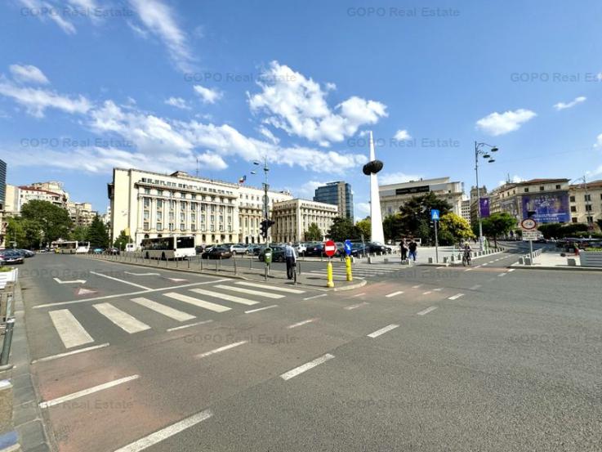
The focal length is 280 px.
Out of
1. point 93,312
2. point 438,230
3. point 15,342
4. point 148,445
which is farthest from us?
point 438,230

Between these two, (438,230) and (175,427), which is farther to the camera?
(438,230)

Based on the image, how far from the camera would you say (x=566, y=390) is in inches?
140

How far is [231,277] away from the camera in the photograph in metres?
16.3

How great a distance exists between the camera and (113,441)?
2928mm

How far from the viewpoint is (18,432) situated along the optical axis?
3006mm

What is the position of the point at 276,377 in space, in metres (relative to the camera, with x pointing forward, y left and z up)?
(4.21, 0.37, -2.27)

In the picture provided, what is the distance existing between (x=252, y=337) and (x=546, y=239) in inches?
3738

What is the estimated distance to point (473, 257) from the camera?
2764 cm

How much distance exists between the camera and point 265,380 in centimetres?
411

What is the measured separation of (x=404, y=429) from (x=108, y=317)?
8.39 meters

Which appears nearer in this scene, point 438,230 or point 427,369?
point 427,369

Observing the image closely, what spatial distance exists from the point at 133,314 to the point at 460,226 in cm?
5952

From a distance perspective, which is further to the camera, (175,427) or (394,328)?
(394,328)

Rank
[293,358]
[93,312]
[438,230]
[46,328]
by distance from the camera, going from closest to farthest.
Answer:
[293,358]
[46,328]
[93,312]
[438,230]

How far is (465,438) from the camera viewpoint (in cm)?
273

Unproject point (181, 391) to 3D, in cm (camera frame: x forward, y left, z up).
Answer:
(386, 164, -229)

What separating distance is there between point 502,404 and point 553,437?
1.99 feet

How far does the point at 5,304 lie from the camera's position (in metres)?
9.81

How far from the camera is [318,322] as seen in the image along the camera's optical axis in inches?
275

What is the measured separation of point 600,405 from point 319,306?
6.27 m

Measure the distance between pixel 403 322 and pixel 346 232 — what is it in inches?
2749

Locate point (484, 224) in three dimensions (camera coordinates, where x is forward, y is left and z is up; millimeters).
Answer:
(67000, -44025, 391)
